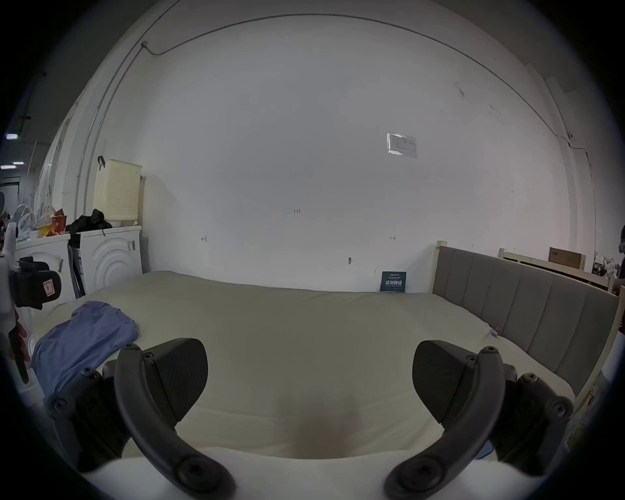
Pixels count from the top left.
In this image, the depth of the point at (249, 236) is roughly 111 cm.
The range from the camera to the point at (181, 205) is 105 cm.
The picture puts the point at (418, 283) at a depth of 120 cm.
The point at (375, 245) sits 116 cm from the camera.
Relative to the camera, the point at (317, 145) sits at a depth of 106 cm.
